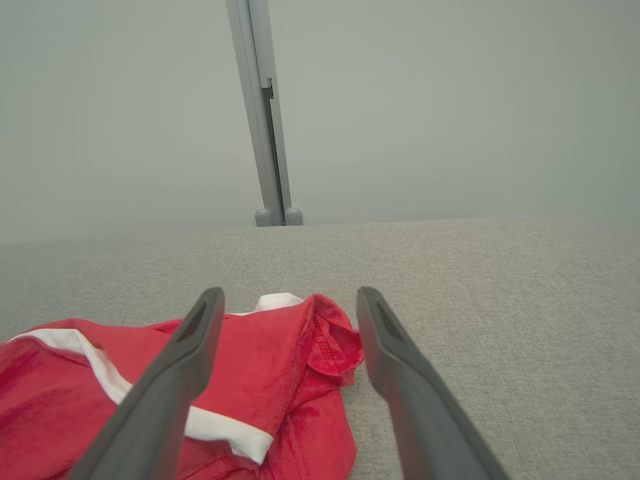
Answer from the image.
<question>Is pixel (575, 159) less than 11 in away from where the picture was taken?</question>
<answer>No</answer>
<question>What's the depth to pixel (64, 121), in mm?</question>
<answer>668 mm</answer>
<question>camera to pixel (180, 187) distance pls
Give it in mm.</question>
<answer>743 mm</answer>
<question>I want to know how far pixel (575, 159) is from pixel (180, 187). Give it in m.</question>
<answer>0.81 m</answer>
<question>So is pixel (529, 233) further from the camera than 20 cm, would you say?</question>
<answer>Yes</answer>
